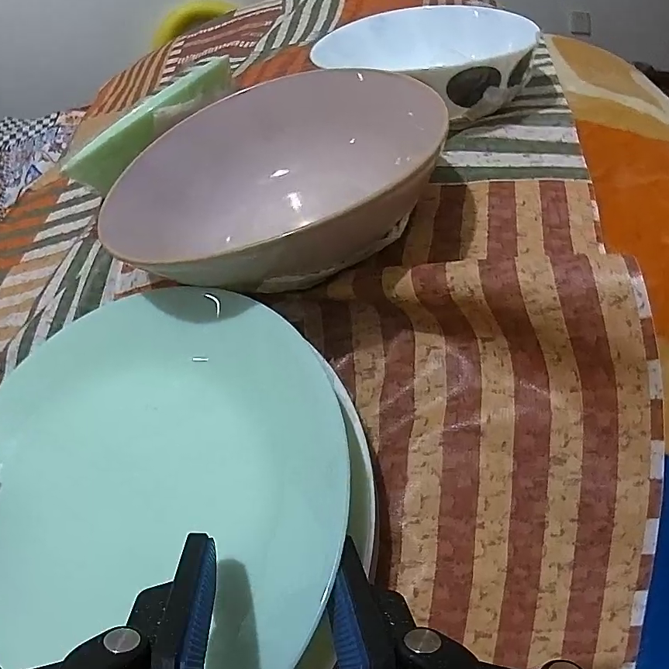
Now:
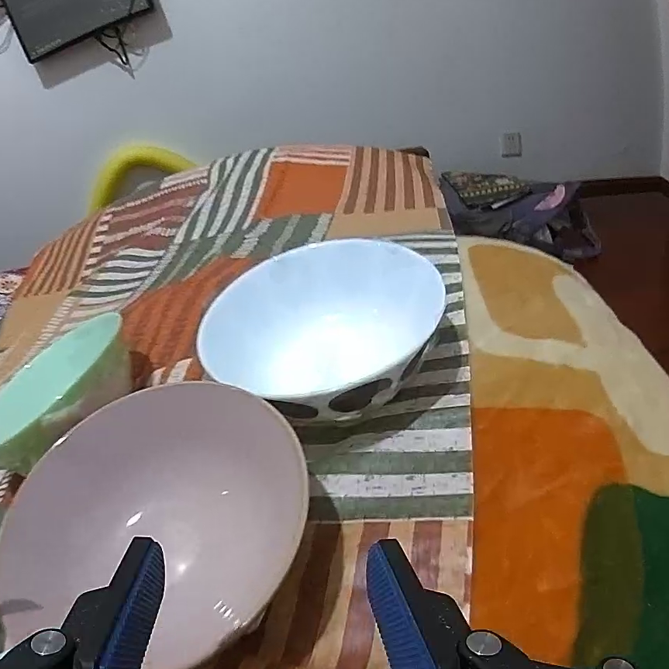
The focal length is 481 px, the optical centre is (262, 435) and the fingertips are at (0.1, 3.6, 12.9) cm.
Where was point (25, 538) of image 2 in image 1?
[130, 212]
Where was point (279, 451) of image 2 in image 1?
[408, 100]
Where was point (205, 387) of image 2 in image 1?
[325, 74]
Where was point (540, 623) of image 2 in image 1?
out of view
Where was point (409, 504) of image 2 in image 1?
[530, 171]
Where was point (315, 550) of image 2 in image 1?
[444, 201]
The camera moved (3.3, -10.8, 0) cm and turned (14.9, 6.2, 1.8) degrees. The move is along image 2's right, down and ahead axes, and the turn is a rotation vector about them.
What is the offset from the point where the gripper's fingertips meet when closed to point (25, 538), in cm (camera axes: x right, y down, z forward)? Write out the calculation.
Match in image 1: (130, 212)
Lens distortion: too large to triangulate
Depth by eye ≈ 21.9 cm
Right of the camera ≈ -12.0 cm
Down from the camera ≈ 5.2 cm
Offset = (right, down, depth) - fingertips = (-12.0, 5.2, 21.9) - (0.1, 3.6, 12.9) = (-12.1, 1.6, 9.0) cm
If I closed now, would that point be between the fingertips? no
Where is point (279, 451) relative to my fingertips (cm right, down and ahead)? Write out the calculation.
Match in image 1: (408, 100)
Lens distortion: too large to triangulate
Depth by eye ≈ 20.1 cm
Right of the camera = (x - centre x) · depth / focal length = (279 - 262) · 20.1 / 481 = 0.7 cm
Down from the camera = (y - centre y) · depth / focal length = (451 - 435) · 20.1 / 481 = 0.7 cm
Offset = (right, down, depth) - fingertips = (0.7, 0.7, 20.1) - (0.1, 3.6, 12.9) = (0.6, -2.9, 7.2) cm
If I closed now, would that point be between the fingertips? no
